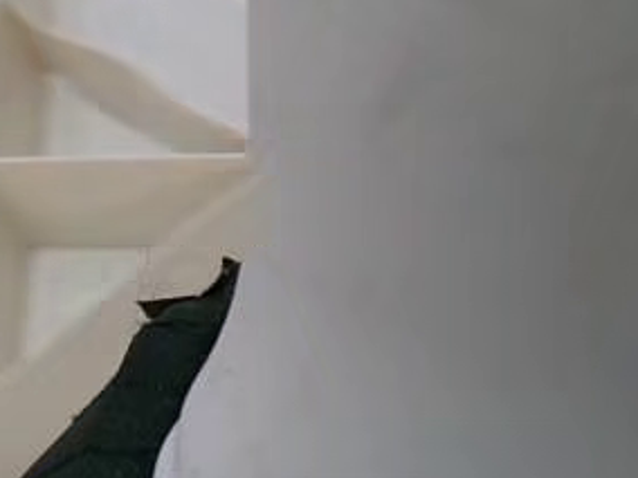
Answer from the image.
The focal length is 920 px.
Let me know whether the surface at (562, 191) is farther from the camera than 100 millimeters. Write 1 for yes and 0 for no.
0
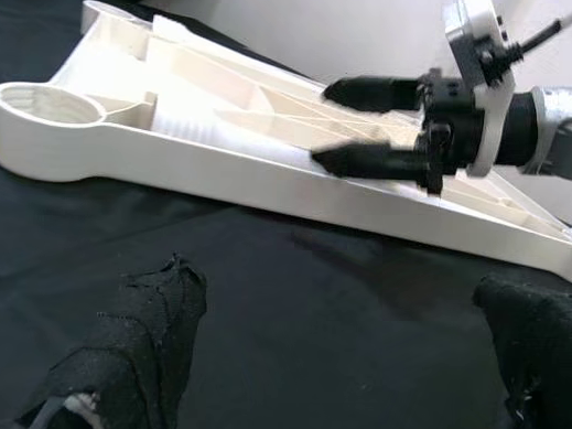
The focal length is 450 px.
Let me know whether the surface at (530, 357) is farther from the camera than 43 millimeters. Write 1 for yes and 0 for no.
1
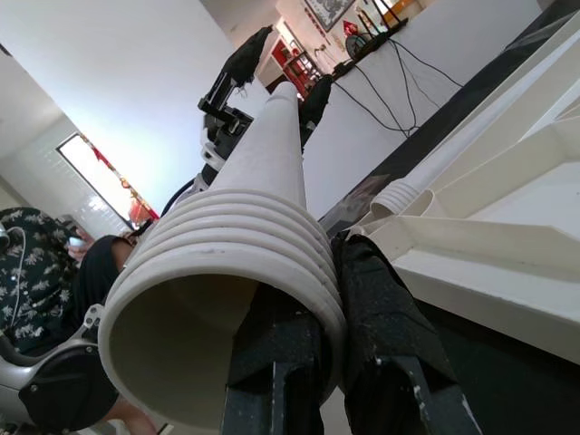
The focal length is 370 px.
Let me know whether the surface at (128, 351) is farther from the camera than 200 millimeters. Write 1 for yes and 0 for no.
0
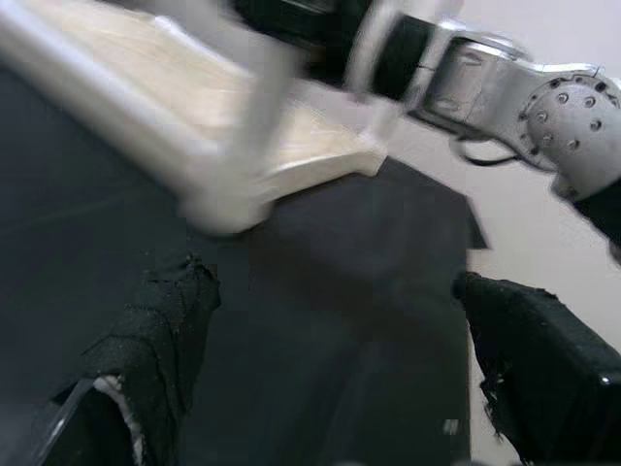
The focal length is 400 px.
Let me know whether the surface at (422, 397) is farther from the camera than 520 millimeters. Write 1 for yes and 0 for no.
0
